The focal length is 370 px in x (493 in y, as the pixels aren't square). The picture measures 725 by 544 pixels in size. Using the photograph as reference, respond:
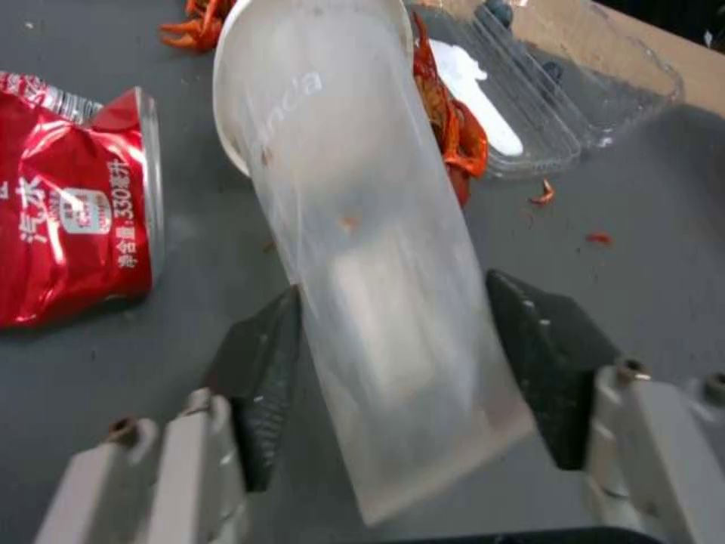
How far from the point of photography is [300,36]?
118 millimetres

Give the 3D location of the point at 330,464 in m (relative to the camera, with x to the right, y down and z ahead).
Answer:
(-0.011, 0.049, 0.126)

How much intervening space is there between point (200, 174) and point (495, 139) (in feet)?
0.661

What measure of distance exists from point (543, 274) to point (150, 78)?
0.779ft

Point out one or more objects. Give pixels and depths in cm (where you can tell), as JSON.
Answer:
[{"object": "clear plastic cup", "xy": [362, 248]}, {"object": "crushed red can", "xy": [72, 219], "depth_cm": 11.1}]

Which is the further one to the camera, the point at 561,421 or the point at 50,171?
the point at 50,171

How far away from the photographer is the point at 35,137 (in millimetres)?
106

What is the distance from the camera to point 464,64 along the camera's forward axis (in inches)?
12.51

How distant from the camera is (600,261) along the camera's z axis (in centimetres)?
23.4

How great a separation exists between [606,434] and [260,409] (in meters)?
0.071

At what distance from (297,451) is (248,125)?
0.279 feet

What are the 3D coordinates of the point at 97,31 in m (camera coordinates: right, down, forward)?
(-0.155, -0.108, 0.213)

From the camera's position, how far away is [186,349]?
133mm

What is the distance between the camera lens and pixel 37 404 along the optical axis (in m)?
0.112

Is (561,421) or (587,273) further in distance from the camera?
(587,273)

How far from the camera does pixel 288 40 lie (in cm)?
11.9

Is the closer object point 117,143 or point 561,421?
point 561,421

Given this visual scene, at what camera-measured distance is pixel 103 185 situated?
11.3 cm
